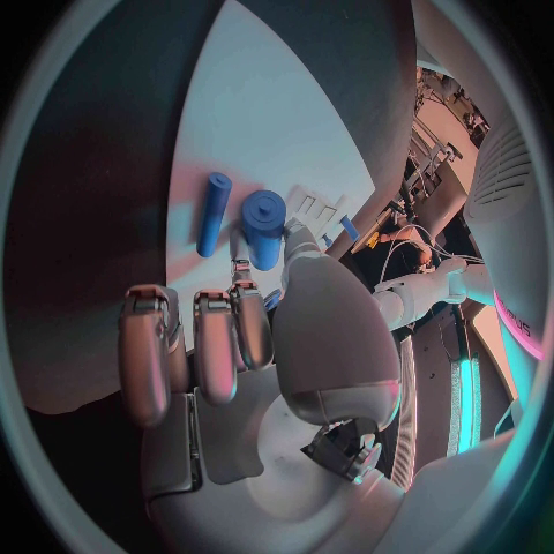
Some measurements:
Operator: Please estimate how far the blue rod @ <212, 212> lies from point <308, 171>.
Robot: approximately 0.095 meters
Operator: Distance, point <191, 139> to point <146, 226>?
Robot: approximately 0.052 meters
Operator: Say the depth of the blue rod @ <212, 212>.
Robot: approximately 0.085 meters
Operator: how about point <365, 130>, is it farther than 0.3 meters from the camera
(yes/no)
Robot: no
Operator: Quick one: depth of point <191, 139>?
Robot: approximately 0.059 meters
